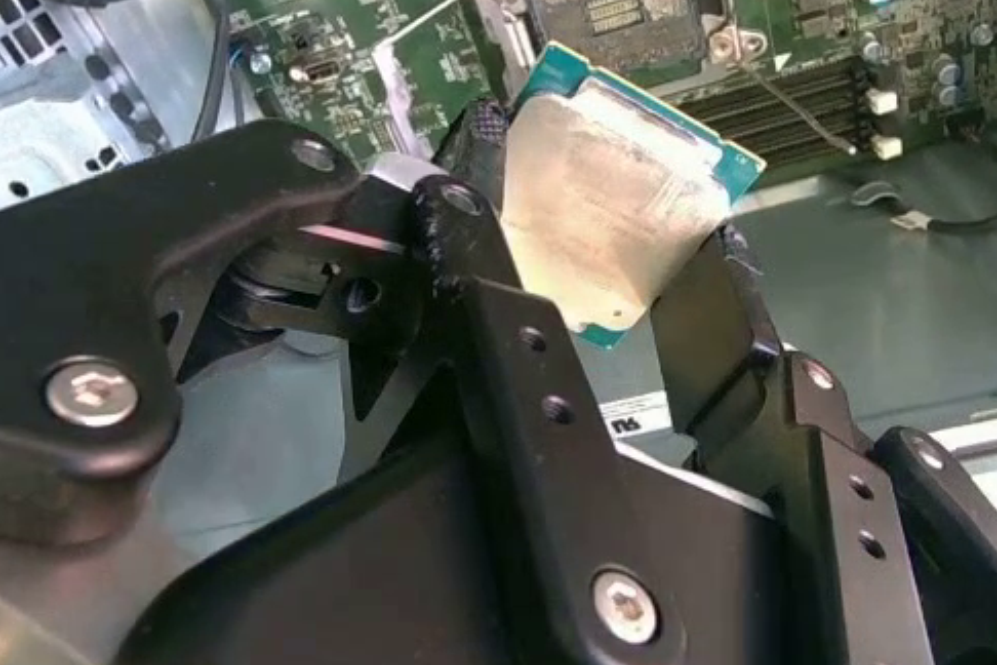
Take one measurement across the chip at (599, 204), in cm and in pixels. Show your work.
Actual span ≈ 3.9 cm
Edges: (505, 149), (687, 256)
Span in the image = √((687 − 505)² + (256 − 149)²) = 211 px
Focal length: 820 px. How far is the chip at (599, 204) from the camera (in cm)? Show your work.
Distance = focal length × actual span ÷ span in the image = 820 × 3.9 ÷ 211 = 15.2 cm
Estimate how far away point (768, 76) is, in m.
0.310
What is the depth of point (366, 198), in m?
0.113
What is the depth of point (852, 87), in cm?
30.7
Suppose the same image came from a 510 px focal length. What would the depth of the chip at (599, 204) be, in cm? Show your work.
Distance = focal length × actual span ÷ span in the image = 510 × 3.9 ÷ 211 = 9.4 cm
